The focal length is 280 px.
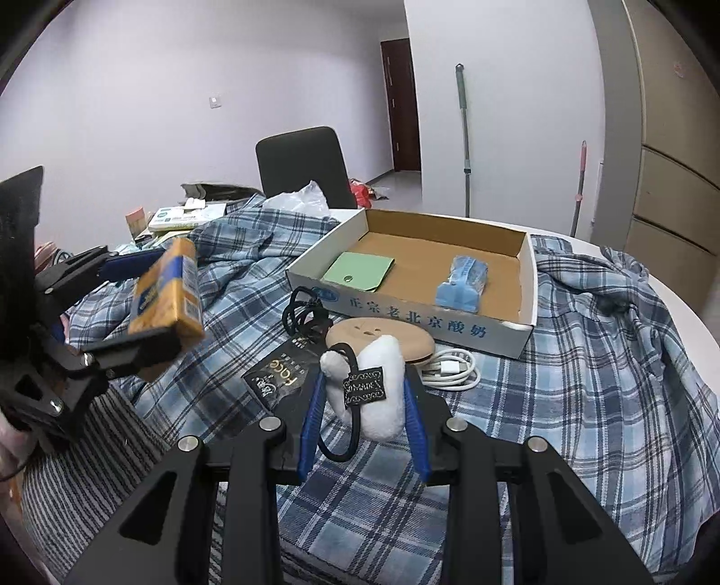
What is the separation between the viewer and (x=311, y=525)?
0.402ft

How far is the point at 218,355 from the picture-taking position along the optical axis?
246 millimetres

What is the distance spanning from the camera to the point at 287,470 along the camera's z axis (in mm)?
64

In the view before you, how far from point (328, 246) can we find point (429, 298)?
140mm

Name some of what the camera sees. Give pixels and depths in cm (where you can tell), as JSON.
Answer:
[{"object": "small white plush toy", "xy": [383, 405], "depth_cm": 9.8}, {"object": "open cardboard box", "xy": [405, 311], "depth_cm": 22.9}, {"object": "coiled white cable", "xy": [450, 369]}, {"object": "black packet", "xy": [279, 383], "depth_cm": 18.9}, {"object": "tan round case", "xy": [409, 341], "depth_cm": 19.1}, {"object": "black chair", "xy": [302, 162], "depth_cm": 99.9}]

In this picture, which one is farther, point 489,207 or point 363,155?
point 363,155

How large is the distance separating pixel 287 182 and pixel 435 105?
2.640ft

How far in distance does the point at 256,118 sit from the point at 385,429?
2247mm

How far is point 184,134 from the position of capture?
3.986ft

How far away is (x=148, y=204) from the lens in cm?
117.4

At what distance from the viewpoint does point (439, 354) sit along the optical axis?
209mm

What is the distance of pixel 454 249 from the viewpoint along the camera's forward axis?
350 millimetres

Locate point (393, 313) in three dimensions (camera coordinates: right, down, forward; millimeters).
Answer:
(30, 11, 239)

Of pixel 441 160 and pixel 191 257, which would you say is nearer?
pixel 191 257

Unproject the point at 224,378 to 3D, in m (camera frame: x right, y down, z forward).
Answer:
(-0.121, 0.070, 0.222)

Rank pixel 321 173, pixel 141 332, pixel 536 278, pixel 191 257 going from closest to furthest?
pixel 141 332 → pixel 191 257 → pixel 536 278 → pixel 321 173

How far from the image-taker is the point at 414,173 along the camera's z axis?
12.266 ft

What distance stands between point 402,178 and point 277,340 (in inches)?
147.83
